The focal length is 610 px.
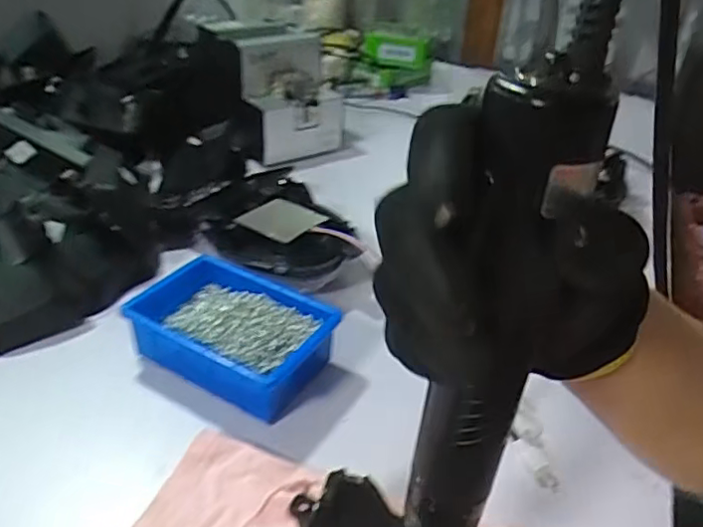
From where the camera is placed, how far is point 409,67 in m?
1.050

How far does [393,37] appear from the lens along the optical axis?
41.35 inches

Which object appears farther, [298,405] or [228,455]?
[298,405]

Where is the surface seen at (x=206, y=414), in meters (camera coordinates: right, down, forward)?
(-0.107, 0.111, 0.447)

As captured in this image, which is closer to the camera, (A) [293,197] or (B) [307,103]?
(A) [293,197]

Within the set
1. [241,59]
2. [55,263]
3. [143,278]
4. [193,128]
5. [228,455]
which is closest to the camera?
[228,455]

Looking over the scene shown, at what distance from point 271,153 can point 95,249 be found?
304 millimetres

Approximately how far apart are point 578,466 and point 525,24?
1.002 metres

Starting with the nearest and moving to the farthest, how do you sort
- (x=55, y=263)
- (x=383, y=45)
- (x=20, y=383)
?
(x=20, y=383), (x=55, y=263), (x=383, y=45)

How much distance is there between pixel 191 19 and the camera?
3.616 feet

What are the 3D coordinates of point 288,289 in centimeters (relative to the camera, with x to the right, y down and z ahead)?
(-5.1, 2.2, 49.5)

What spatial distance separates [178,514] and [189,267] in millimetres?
206

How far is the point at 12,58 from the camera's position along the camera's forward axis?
0.790m

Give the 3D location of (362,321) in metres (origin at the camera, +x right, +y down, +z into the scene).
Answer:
(0.010, 0.052, 0.541)

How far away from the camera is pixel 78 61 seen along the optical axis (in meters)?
0.871

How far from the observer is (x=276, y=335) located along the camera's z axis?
1.494 feet

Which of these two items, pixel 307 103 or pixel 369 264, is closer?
pixel 369 264

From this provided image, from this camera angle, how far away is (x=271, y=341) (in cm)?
45.2

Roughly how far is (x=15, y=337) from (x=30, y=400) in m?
0.071

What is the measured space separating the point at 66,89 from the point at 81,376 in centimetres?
51.4

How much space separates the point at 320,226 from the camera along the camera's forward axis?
0.576 meters

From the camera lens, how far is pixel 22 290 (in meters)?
0.492

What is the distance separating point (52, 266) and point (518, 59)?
993 millimetres
